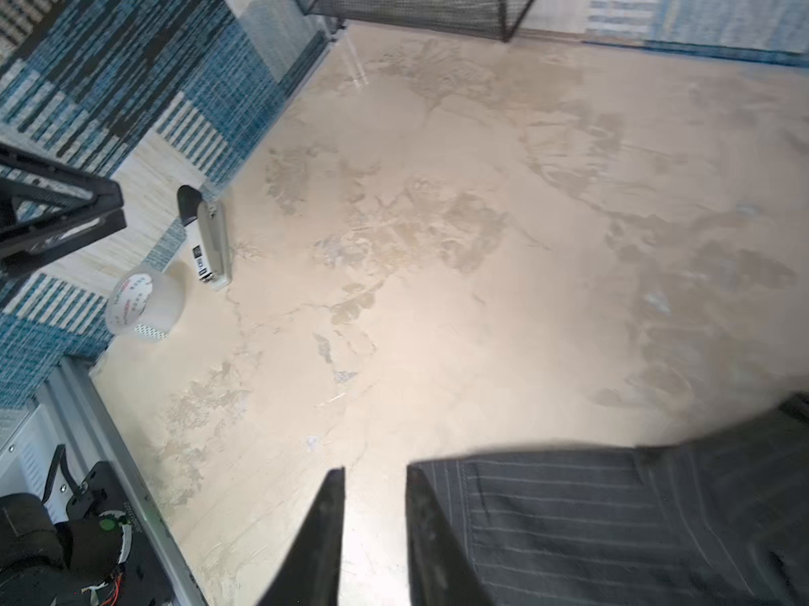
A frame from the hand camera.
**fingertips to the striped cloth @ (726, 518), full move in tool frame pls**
Right: 224 mm, down: 126 mm, forward: 70 mm.

